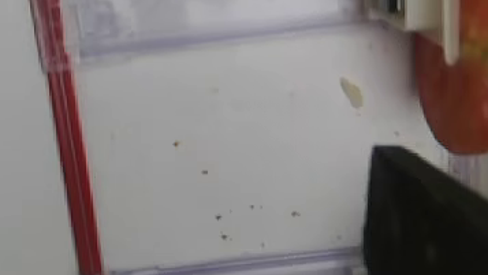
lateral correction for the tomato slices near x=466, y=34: right
